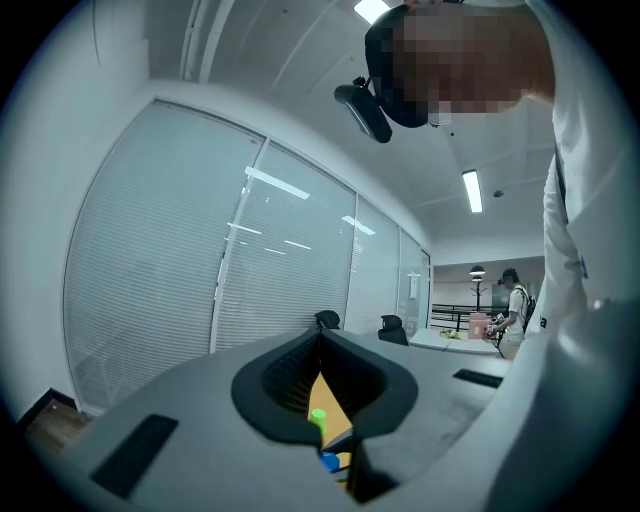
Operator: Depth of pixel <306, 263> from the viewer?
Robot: 1182mm
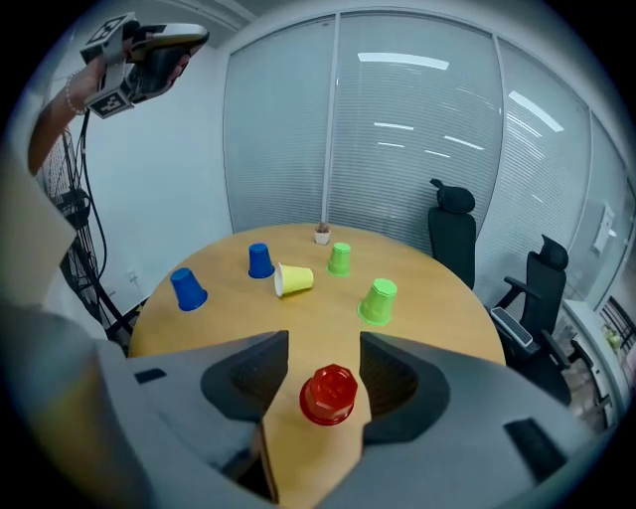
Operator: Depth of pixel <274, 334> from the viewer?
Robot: 97mm
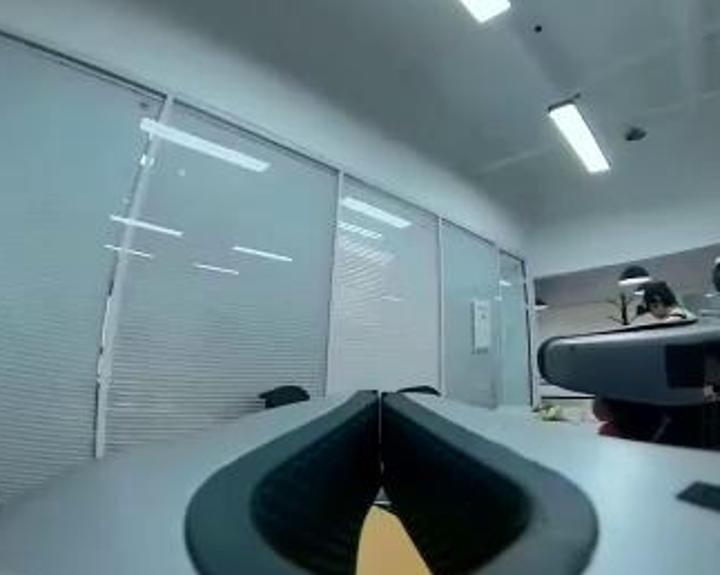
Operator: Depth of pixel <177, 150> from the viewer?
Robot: 1392mm
